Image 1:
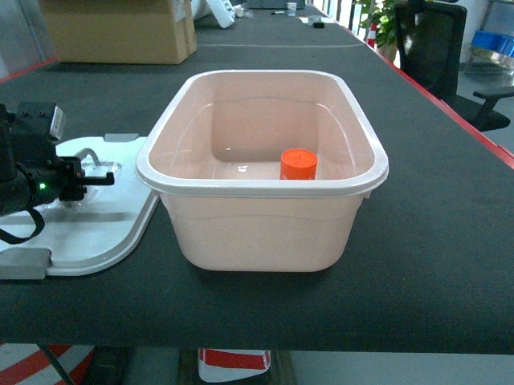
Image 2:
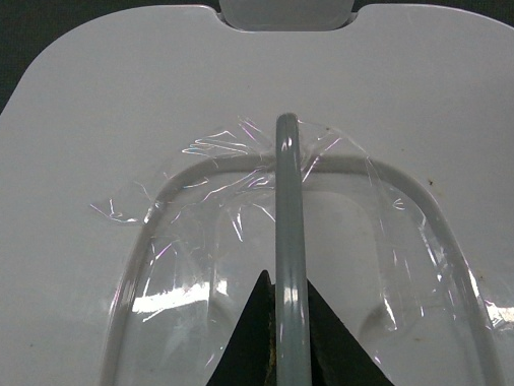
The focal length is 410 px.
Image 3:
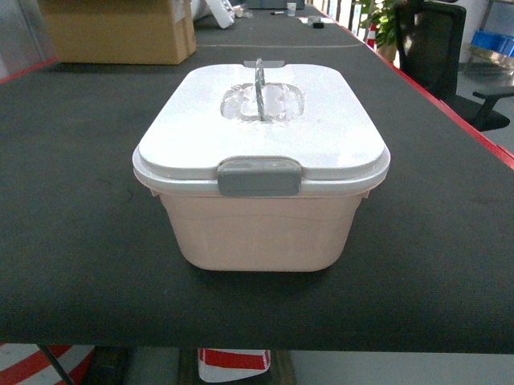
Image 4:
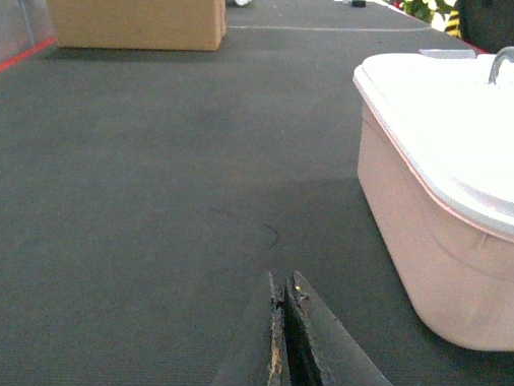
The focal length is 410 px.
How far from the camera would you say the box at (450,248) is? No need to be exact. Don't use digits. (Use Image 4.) two hundred seventy-seven millimetres
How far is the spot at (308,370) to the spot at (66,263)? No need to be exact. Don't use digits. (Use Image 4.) three hundred eighty-four millimetres
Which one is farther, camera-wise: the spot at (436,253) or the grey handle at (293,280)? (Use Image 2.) the spot at (436,253)
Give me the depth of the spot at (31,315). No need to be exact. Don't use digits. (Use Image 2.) one hundred thirteen millimetres
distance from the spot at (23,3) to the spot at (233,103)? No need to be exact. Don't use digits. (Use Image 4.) seven hundred fifty-six millimetres
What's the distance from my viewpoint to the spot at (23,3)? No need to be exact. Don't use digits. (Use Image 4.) one thousand one hundred two millimetres
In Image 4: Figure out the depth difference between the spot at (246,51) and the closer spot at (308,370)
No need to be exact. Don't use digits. one thousand sixty millimetres
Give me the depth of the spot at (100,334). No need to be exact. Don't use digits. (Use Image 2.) one hundred nine millimetres
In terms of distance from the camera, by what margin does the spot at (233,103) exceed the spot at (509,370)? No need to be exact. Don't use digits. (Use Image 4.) four hundred seventy-three millimetres
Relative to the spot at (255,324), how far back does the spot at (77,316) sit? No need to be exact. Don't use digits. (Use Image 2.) thirty-eight millimetres
